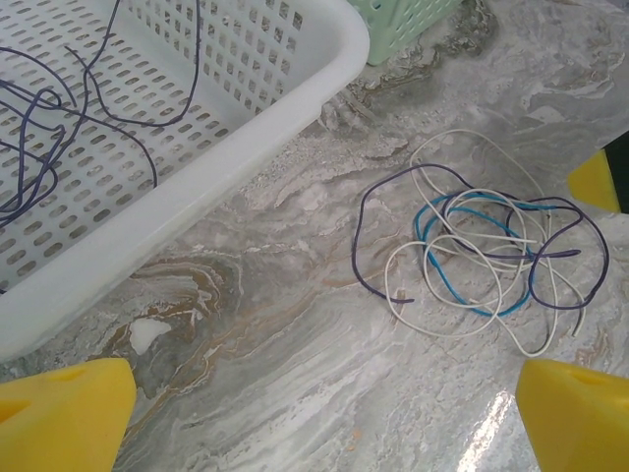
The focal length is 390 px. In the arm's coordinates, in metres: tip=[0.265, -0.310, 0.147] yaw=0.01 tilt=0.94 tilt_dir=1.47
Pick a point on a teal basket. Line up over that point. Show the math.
Teal basket: at (396, 22)
Going straight down, the gripper lands at: (288, 413)
Error right in the image ≈ 0.066 m
Error up in the image ≈ 0.265 m
Image right, in the arm's axes = (cos(yaw), sin(yaw)) = (cos(0.01), sin(0.01)) = (1.000, 0.010)
Image up, in the arm's axes = (-sin(yaw), cos(yaw)) = (-0.010, 1.000)
Move = error right * image right + error up * image up = 0.066 * (1.000, 0.010) + 0.265 * (-0.010, 1.000) = (0.063, 0.266) m
New position = tip + move = (0.265, -0.310) + (0.063, 0.266) = (0.328, -0.044) m
Distance to move = sqrt(0.063^2 + 0.266^2) = 0.273 m
Lined up to begin with (within 0.02 m)? 0.273 >= 0.02, so no
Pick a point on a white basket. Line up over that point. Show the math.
White basket: at (293, 51)
Going straight down, the gripper lands at: (288, 413)
Error right in the image ≈ -0.011 m
Error up in the image ≈ 0.183 m
Image right, in the arm's axes = (cos(yaw), sin(yaw)) = (cos(0.01), sin(0.01)) = (1.000, 0.010)
Image up, in the arm's axes = (-sin(yaw), cos(yaw)) = (-0.010, 1.000)
Move = error right * image right + error up * image up = -0.011 * (1.000, 0.010) + 0.183 * (-0.010, 1.000) = (-0.013, 0.183) m
New position = tip + move = (0.265, -0.310) + (-0.013, 0.183) = (0.252, -0.127) m
Distance to move = sqrt((-0.013)^2 + 0.183^2) = 0.183 m
Lined up to begin with (within 0.02 m)? 0.183 >= 0.02, so no
